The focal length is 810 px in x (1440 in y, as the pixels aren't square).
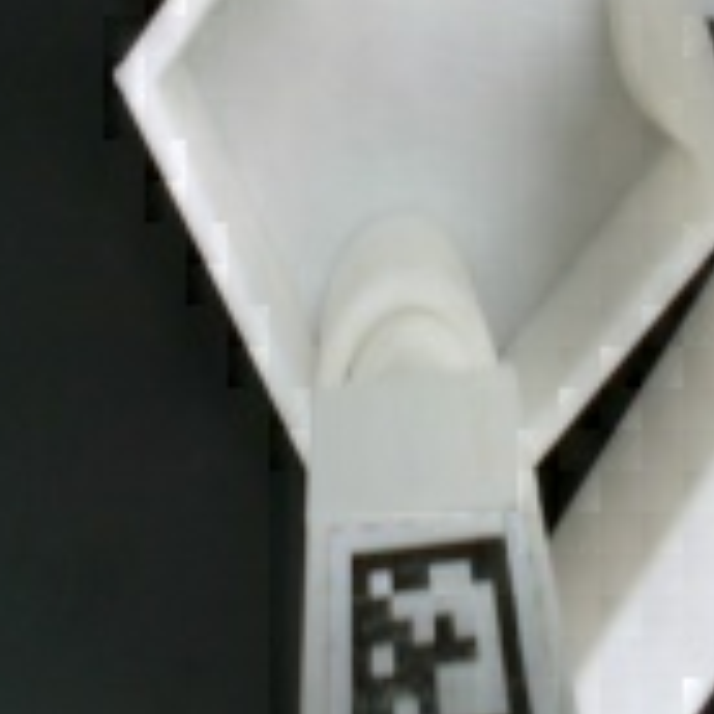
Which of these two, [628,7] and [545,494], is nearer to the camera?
[628,7]

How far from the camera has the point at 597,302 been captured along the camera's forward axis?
0.521 feet

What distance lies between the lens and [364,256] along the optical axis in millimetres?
161

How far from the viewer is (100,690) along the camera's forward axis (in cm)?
18.2

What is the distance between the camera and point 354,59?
0.159 m

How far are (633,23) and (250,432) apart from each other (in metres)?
0.088

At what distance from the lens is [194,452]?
0.569ft

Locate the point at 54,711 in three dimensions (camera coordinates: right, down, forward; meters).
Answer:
(-0.067, 0.044, 0.183)

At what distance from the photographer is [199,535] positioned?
0.580 ft

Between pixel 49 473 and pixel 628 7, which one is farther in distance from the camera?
pixel 49 473

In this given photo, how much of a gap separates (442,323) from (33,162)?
0.081m

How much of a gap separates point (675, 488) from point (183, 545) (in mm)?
101

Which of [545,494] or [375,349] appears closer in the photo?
[375,349]

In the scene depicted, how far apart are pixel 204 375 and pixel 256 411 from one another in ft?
0.037

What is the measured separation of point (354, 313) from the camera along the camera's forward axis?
0.510 ft

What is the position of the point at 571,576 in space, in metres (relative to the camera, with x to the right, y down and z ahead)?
(0.044, 0.026, 0.165)

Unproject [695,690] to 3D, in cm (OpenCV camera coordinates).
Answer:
(6.4, 3.6, 15.1)

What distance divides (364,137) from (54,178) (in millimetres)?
60

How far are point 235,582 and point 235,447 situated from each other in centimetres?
1.8

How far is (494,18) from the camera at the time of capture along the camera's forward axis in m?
0.158

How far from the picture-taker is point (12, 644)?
18.0cm
